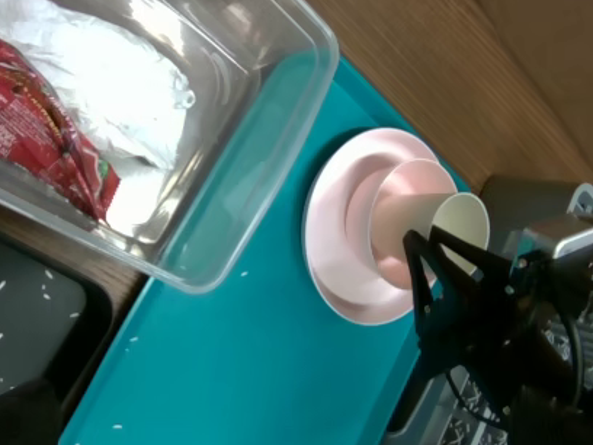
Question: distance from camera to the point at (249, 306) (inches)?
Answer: 15.7 in

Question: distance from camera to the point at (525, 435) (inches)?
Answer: 3.5 in

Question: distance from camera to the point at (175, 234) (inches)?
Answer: 13.8 in

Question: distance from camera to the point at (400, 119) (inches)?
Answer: 18.0 in

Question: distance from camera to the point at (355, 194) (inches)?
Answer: 16.9 in

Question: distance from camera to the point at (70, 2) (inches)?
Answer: 12.0 in

